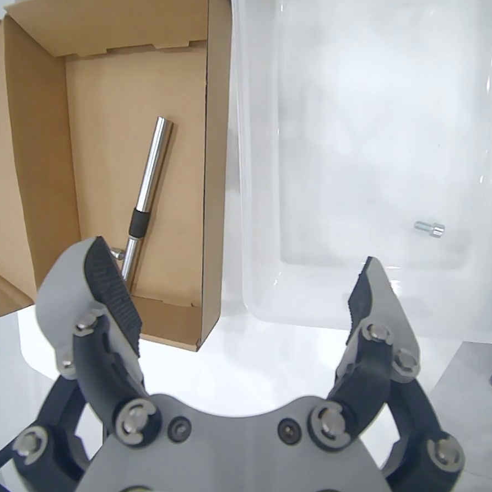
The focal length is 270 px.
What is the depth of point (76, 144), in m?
0.321
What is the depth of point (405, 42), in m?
0.194
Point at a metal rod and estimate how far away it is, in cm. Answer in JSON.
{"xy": [149, 192], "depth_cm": 29.4}
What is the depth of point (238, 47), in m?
0.156
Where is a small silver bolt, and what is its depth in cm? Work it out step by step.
Position in the image: (429, 230)
Edge pixels: (414, 225), (443, 232)
Size in the image = √((443 - 414)² + (232 - 225)²) = 30 px
Physical size ≈ 2.5 cm
Distance from the camera = focal length × physical size / size in the image = 270 × 2.5 / 30 = 22.5 cm
